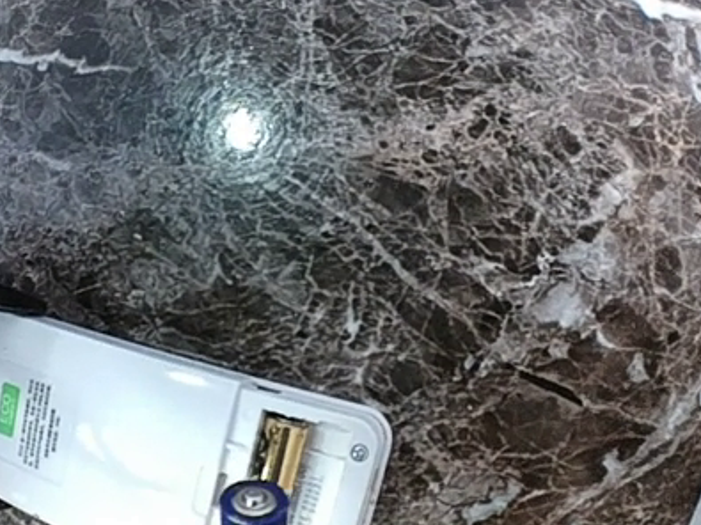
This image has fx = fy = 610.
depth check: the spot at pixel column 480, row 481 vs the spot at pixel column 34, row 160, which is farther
The spot at pixel column 34, row 160
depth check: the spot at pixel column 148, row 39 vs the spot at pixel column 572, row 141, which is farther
The spot at pixel column 148, row 39
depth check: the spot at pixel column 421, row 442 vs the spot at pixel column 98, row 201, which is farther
The spot at pixel column 98, row 201
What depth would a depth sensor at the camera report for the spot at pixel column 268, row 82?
15.9 cm
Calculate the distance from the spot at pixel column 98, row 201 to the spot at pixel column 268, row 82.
6.0 cm
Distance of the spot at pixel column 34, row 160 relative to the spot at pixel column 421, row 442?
14.3 cm
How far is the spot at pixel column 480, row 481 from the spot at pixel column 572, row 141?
8.5 cm
